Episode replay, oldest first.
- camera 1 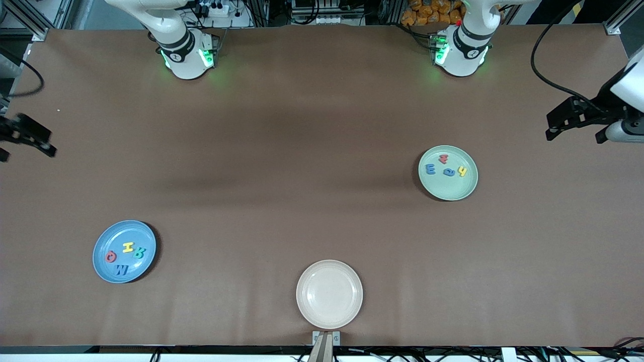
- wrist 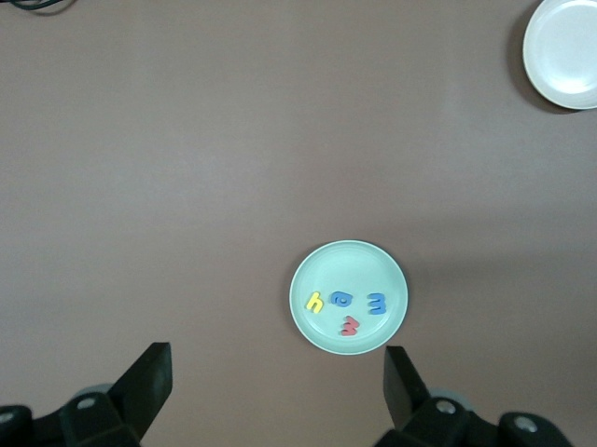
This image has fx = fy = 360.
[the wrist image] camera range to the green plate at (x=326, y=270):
62.8 cm
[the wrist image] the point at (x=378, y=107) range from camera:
60.8 cm
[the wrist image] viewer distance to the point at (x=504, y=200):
61.6 cm
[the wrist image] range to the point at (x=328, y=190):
62.1 cm
